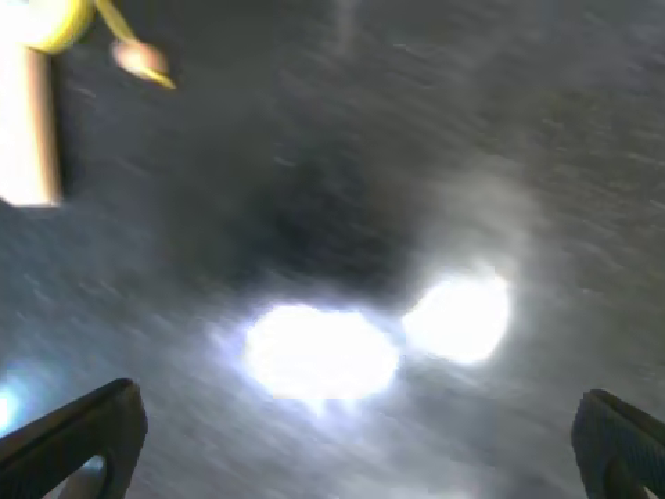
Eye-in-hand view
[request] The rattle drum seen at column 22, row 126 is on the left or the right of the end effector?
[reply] left
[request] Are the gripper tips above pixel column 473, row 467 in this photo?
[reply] yes
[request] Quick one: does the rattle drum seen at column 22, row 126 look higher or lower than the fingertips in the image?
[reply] higher
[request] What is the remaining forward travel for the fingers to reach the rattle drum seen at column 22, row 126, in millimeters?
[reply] 79
